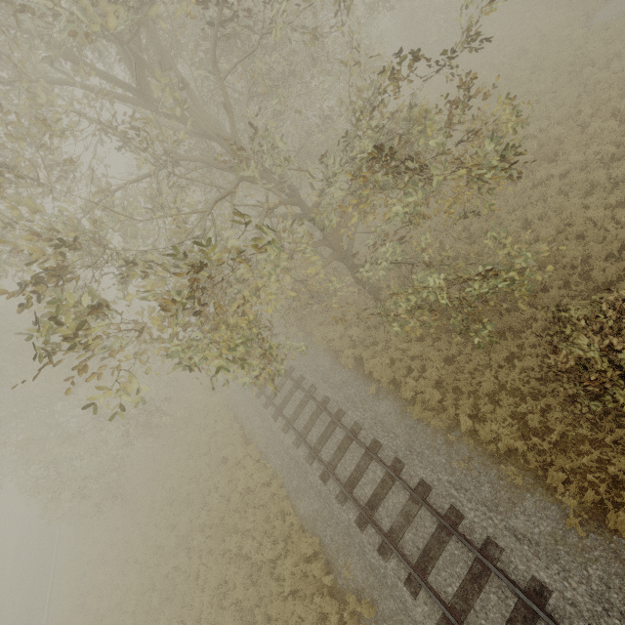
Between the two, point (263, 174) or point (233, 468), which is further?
point (233, 468)

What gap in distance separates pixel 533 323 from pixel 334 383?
783 centimetres

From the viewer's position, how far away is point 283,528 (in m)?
12.1

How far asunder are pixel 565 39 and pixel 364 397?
67.5 feet

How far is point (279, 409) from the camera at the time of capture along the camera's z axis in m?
15.0

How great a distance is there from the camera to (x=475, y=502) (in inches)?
336

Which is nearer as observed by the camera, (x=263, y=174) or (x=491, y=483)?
(x=491, y=483)

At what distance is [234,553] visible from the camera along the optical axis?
1273 cm

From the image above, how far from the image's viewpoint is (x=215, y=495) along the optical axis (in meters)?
15.1

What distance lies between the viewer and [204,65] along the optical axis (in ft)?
34.1

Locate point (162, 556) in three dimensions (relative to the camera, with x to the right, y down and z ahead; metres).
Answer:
(-7.70, 12.52, 16.06)

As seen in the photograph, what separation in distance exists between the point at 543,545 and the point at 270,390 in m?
11.8

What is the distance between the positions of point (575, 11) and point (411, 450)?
2422 centimetres

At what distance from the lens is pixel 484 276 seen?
26.4 ft

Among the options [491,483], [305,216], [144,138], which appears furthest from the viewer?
[305,216]

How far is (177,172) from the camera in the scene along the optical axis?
20.6 metres

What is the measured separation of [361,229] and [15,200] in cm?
1652

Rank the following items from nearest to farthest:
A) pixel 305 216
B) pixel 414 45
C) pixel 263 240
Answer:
1. pixel 263 240
2. pixel 305 216
3. pixel 414 45

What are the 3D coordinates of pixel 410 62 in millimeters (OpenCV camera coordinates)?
(1895, -4838, 6035)

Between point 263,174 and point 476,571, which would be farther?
point 263,174

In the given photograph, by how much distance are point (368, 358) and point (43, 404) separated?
18242mm

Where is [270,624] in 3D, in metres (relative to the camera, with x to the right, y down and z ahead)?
(-1.48, 10.85, 10.87)

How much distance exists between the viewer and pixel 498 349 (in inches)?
408
